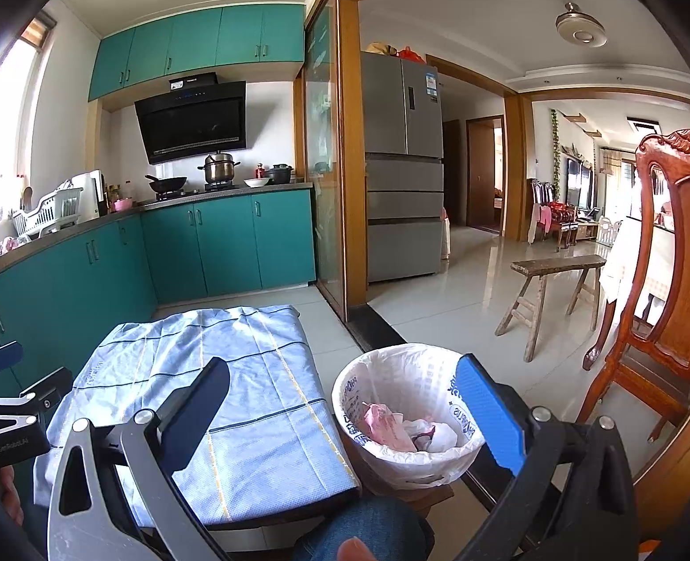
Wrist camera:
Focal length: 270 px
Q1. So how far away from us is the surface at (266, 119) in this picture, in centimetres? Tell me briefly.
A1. The surface at (266, 119) has a depth from the camera of 198.0 cm.

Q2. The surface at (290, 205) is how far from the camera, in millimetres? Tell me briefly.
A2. Along the camera's viewing axis, the surface at (290, 205) is 1817 mm out.

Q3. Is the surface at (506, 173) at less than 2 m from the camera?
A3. no

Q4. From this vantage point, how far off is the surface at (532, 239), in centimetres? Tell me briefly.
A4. The distance from the camera to the surface at (532, 239) is 330.7 cm.

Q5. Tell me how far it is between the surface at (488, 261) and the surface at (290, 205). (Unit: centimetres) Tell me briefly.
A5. The surface at (290, 205) lies at a distance from the surface at (488, 261) of about 208.0 cm.

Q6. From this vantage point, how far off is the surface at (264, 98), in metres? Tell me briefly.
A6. Along the camera's viewing axis, the surface at (264, 98) is 1.903 m out.

